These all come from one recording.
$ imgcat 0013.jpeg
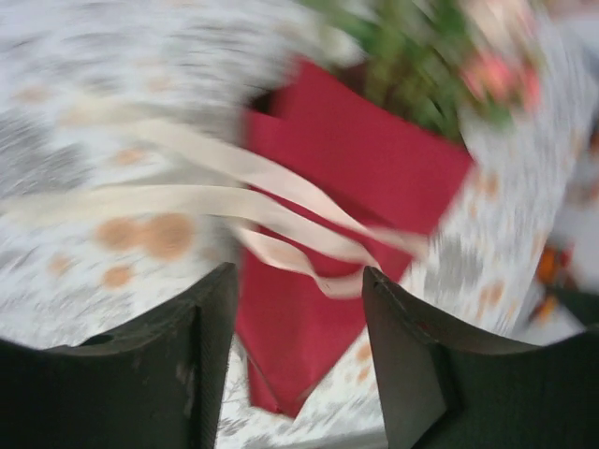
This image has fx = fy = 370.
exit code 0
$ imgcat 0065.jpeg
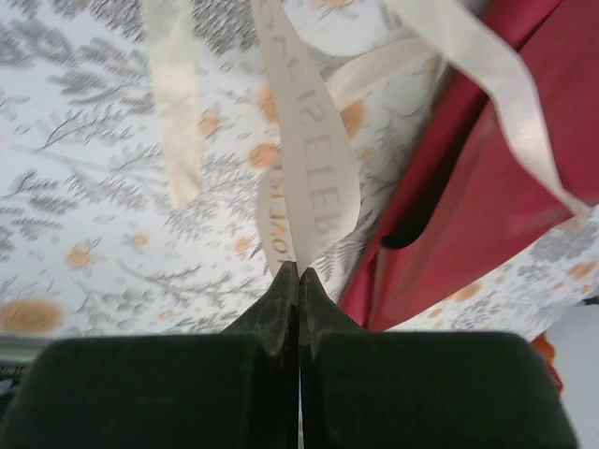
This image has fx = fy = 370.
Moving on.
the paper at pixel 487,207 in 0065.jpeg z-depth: 32.6 centimeters.
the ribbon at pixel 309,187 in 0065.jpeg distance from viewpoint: 12.5 centimeters.
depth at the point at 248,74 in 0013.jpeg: 33.8 centimeters.
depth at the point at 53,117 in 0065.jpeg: 19.6 centimeters.
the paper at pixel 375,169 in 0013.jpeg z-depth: 39.2 centimeters.
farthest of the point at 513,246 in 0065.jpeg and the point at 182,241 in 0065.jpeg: The point at 513,246 in 0065.jpeg.
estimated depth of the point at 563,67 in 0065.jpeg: 24.9 centimeters.
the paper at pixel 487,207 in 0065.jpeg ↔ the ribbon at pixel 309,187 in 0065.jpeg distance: 26.0 centimeters.
